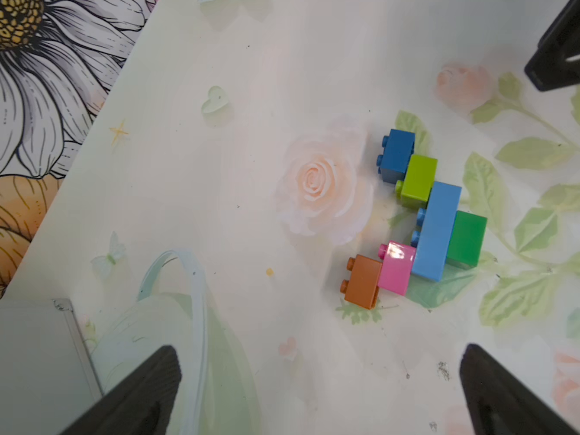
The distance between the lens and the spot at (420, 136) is 24 centimetres.
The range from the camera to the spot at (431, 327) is 21 centimetres.
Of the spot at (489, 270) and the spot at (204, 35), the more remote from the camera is the spot at (204, 35).
